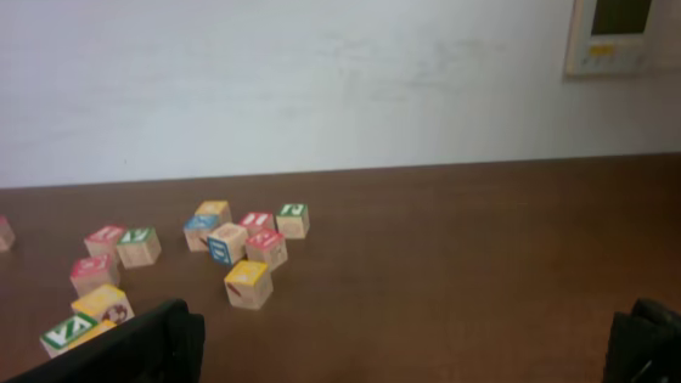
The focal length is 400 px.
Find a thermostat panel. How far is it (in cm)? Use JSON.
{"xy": [620, 22], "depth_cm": 56.7}
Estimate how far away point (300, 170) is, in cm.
64.2
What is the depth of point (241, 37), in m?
0.549
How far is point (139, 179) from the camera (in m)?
0.625
